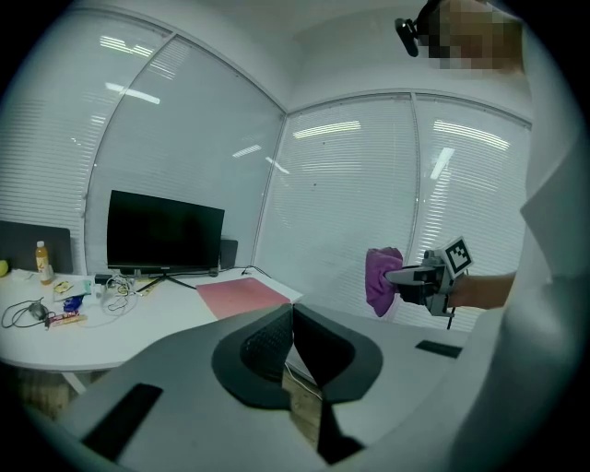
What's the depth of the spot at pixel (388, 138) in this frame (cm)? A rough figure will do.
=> 70 centimetres.
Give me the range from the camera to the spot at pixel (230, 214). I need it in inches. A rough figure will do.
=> 41 inches.
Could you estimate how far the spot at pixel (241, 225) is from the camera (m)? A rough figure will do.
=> 1.13 metres.
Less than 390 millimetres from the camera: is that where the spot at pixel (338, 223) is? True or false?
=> False.
